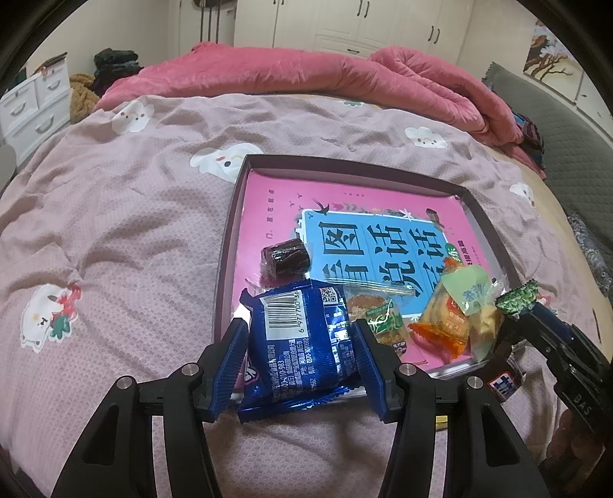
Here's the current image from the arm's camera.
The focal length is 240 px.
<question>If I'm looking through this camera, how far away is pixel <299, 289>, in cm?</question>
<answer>around 12.5 centimeters</answer>
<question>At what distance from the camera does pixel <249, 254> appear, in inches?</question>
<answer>around 7.5 inches</answer>
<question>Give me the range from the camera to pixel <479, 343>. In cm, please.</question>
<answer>around 15.0 centimeters</answer>
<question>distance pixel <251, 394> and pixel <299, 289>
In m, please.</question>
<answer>around 0.060 meters</answer>
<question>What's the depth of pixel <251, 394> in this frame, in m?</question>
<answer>around 0.099 meters</answer>
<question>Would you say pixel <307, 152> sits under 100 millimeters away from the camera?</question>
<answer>nope</answer>
